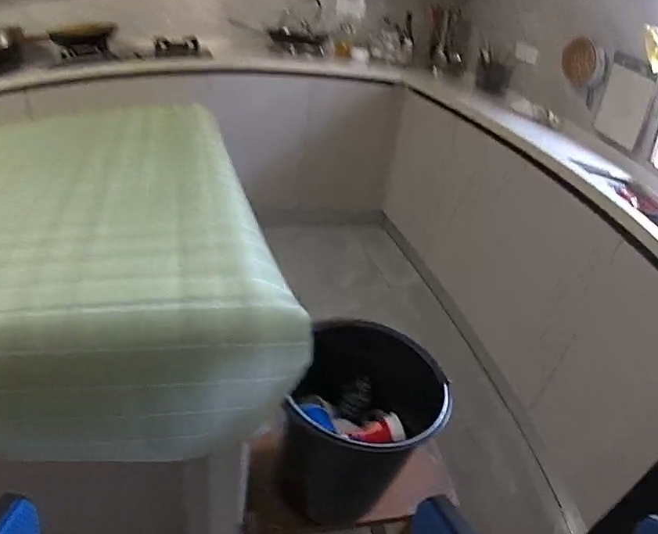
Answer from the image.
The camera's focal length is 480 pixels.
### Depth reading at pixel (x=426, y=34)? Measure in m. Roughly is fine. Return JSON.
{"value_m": 2.5}

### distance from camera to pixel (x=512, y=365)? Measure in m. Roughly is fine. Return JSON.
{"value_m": 1.5}

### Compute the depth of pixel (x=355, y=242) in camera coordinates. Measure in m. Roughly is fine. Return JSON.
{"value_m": 2.3}

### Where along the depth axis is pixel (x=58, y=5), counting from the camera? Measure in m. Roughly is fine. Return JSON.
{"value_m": 1.8}

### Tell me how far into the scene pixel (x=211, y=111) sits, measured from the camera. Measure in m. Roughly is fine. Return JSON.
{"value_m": 1.9}

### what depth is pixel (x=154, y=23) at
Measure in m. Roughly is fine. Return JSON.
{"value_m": 2.1}

